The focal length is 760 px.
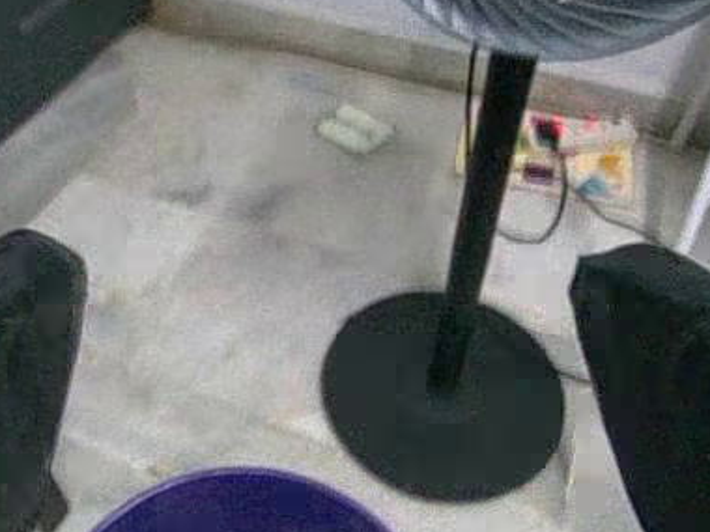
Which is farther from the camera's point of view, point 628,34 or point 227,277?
point 227,277

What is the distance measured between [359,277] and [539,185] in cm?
32.0

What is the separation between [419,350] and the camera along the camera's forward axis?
93.7cm

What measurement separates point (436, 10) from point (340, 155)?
29.39 inches

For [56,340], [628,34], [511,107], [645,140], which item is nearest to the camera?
[56,340]

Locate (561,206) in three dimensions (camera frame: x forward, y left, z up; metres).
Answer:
(1.133, -0.294, 0.086)

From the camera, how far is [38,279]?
0.262 ft

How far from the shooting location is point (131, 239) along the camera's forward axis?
108.0cm

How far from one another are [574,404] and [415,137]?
1.684 ft

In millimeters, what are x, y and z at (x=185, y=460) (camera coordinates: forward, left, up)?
(860, 193, -221)

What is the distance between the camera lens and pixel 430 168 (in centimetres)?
119.1

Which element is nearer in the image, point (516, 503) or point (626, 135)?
point (516, 503)

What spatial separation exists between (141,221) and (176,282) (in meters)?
0.140

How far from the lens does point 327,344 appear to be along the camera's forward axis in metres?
0.966

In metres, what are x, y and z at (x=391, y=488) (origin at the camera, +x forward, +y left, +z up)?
(0.843, -0.037, -0.240)

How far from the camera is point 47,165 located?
118.5cm

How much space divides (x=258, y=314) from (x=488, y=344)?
29.1 cm

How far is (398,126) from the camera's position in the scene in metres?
1.261

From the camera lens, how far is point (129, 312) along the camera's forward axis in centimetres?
99.2

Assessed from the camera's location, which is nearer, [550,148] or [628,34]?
[628,34]

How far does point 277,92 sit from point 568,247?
22.07 inches

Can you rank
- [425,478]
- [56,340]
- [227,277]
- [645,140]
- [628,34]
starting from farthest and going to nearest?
[645,140] → [227,277] → [425,478] → [628,34] → [56,340]

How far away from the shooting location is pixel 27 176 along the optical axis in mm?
1164
